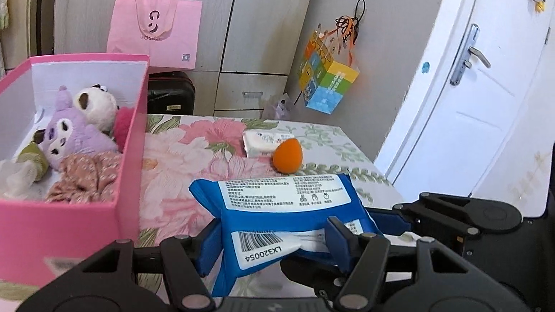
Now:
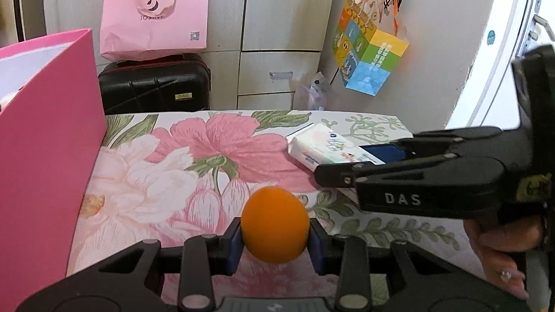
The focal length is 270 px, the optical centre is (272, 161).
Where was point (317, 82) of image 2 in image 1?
[283, 101]
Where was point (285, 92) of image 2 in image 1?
[254, 109]
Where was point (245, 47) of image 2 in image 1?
[224, 69]
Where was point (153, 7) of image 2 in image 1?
[153, 29]
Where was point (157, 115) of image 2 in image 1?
[179, 116]
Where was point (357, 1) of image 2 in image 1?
[320, 35]
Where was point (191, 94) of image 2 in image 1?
[179, 106]
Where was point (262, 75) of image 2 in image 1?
[236, 94]
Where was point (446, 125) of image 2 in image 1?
[386, 138]
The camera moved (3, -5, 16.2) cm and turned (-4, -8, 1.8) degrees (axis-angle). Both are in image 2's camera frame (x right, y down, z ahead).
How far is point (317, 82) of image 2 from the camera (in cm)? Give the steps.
Same point in image 1: (283, 101)
Lens distortion: small
With the camera's turn undone = (283, 101) rotated by (4, 8, -1.8) degrees = (320, 79)
Parallax in x = 320 − 317 = 3 px, too small to triangulate
Estimated depth ≈ 105.1 cm
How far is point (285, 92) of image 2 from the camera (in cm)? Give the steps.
Same point in image 1: (254, 109)
Lens distortion: small
With the camera's turn undone = (254, 109) rotated by (4, 8, -1.8) degrees = (290, 89)
Parallax in x = 290 − 285 = 5 px, too small to triangulate
Estimated depth ≈ 111.6 cm
